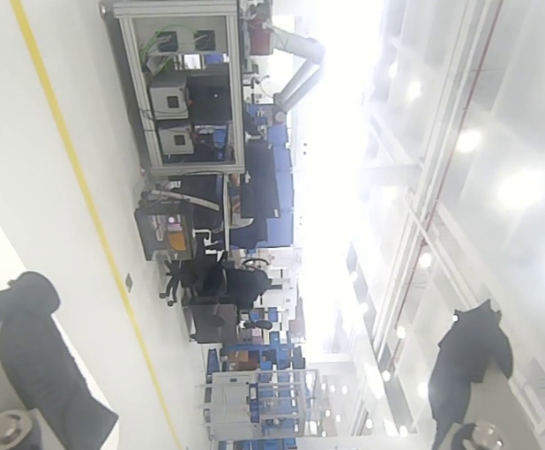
how far away is the spot at (202, 441) from the camera in this shot
[metres]
From where the picture was taken, the spot at (202, 441) is about 5.10 m away.
how far away is the spot at (218, 355) from the camera in this shot
[metres]
From where the picture was taken, the spot at (218, 355) is about 6.24 m away.
how far away is the spot at (137, 390) from the camera in this shot
[metres]
From where the picture was taken, the spot at (137, 390) is about 2.84 m away.
how far away is the spot at (307, 416) from the camera in this shot
[metres]
From where the picture was taken, the spot at (307, 416) is about 6.14 m away.
how far away is the spot at (539, 30) from the camera in this shot
[metres]
From where the picture was taken, the spot at (539, 30) is about 4.64 m away.
how far away is the spot at (524, 36) from the camera in this shot
[metres]
From where the picture was taken, the spot at (524, 36) is about 4.84 m away.
Looking at this photo, what's the depth of the spot at (156, 108) in metres?
The spot at (156, 108) sits 3.27 m from the camera.
